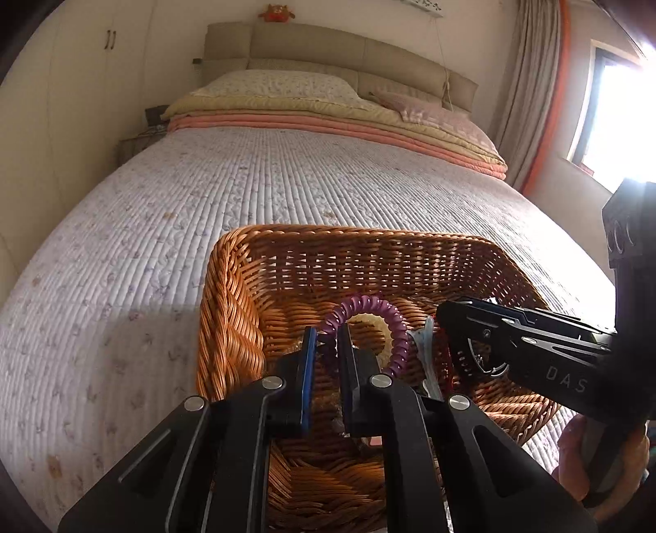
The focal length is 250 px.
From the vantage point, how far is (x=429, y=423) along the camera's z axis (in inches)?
2.49

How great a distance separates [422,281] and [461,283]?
62 mm

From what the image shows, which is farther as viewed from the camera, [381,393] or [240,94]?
[240,94]

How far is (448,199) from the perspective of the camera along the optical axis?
0.540m

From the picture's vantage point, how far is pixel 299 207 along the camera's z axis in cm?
35.0

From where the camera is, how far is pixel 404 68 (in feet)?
3.849

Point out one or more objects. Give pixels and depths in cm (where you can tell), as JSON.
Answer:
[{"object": "purple spiral bracelet", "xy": [396, 324]}, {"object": "curtain", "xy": [529, 82]}, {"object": "wicker basket", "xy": [230, 312], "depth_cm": 12.5}, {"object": "padded headboard", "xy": [328, 45]}]

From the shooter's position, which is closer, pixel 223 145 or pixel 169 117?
pixel 223 145

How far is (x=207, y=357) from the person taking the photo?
0.319 feet

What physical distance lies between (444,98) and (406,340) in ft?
6.222

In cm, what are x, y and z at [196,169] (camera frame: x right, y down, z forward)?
(-25.5, -19.7, 41.3)

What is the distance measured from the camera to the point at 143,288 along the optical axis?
18.7 centimetres

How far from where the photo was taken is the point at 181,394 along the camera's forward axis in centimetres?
13.2

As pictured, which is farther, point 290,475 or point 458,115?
point 458,115

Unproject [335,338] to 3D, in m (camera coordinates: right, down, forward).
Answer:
(0.004, 0.033, 0.122)

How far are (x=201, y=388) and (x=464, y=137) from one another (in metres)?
1.391

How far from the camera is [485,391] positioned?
0.152m

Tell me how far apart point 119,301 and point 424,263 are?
0.941 ft
